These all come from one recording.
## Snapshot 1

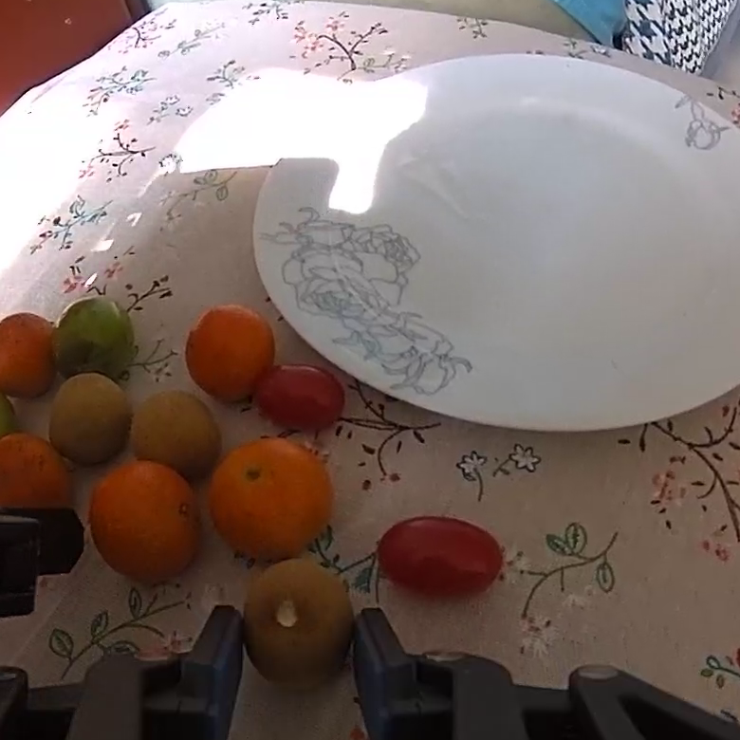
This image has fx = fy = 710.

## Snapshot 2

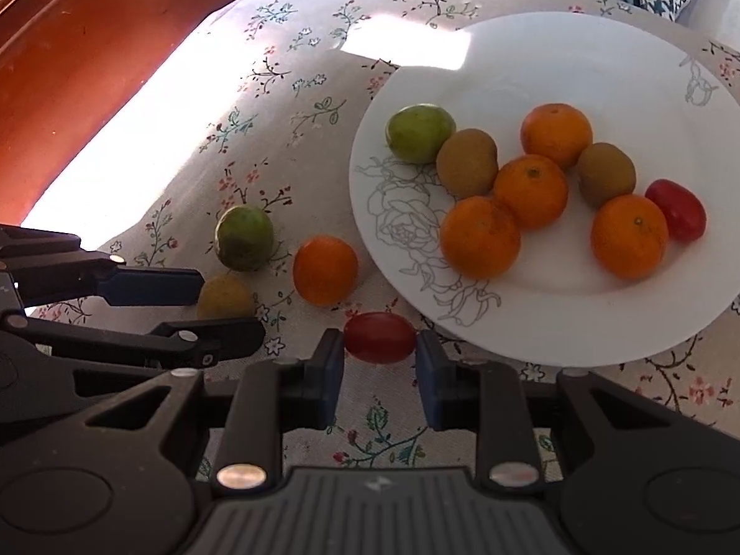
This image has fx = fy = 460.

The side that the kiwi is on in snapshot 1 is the left.
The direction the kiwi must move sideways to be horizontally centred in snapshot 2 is left.
